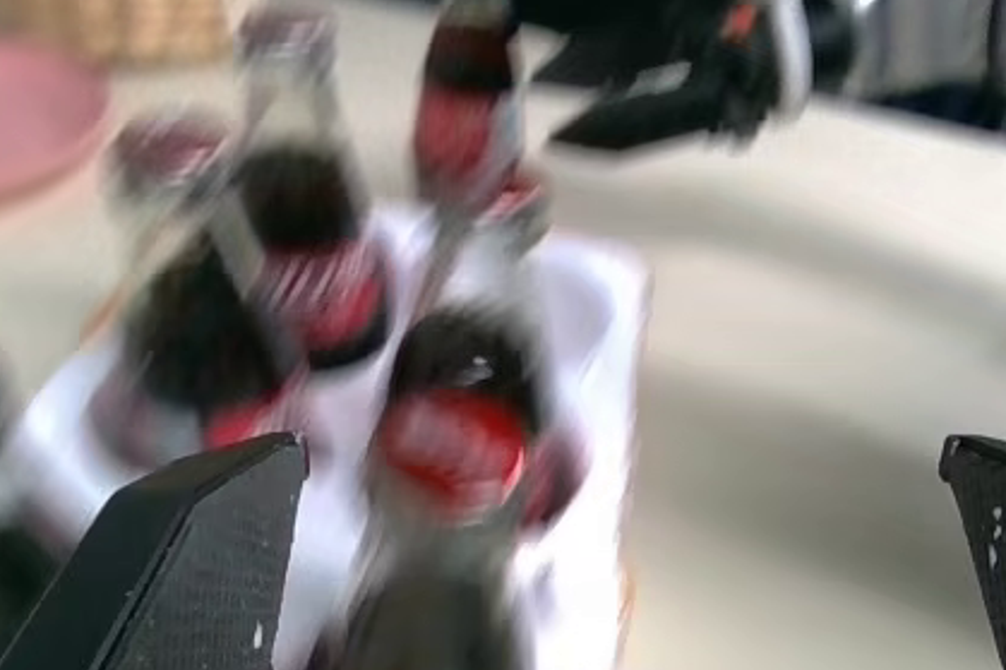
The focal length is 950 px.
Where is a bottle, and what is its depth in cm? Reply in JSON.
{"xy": [296, 174], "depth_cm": 30.6}
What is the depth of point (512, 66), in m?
0.441
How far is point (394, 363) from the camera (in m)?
0.257
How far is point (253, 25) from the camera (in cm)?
28.5
